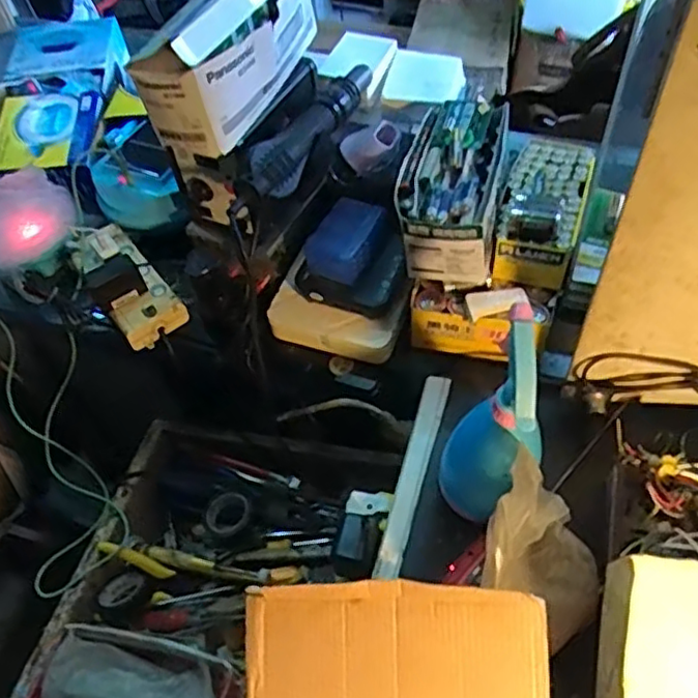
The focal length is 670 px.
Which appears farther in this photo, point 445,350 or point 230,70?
point 445,350

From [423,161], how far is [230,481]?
440mm

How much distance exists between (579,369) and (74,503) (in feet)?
2.88

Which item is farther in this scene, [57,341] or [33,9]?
[33,9]

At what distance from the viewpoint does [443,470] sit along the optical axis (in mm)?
601

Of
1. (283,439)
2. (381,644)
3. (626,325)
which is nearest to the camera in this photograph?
(381,644)

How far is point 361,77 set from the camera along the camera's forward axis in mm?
721

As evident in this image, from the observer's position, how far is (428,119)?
0.72 meters

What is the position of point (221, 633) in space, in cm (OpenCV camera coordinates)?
(-13.7, 30.4, 71.9)

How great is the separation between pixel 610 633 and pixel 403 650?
0.14 metres

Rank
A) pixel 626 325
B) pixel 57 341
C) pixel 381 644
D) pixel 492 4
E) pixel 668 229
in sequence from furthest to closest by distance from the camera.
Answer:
pixel 492 4 → pixel 57 341 → pixel 626 325 → pixel 668 229 → pixel 381 644

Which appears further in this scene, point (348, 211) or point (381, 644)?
point (348, 211)

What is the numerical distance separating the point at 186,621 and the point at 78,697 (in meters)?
0.12

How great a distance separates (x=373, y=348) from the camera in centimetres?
70.1

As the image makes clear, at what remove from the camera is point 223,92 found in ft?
1.92

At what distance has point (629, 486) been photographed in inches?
23.70

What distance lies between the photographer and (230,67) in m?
0.58

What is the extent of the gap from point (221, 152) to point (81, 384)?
371 mm

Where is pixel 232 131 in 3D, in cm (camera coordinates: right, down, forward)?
(-10.7, -20.0, 61.8)

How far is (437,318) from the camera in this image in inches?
27.18

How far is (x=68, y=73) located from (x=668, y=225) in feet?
2.84

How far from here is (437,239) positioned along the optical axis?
2.069 ft

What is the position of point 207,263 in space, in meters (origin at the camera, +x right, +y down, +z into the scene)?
(-0.152, -0.092, 0.725)
